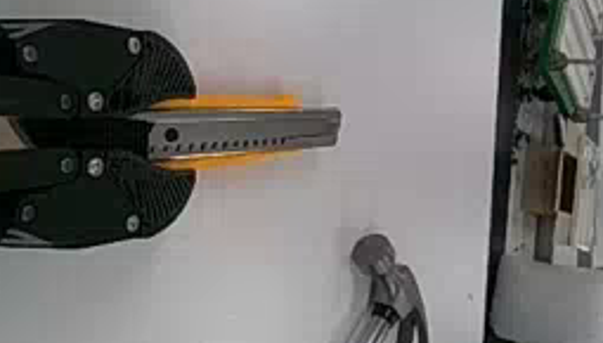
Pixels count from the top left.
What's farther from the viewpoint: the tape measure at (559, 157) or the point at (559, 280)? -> Can't see any tape measure
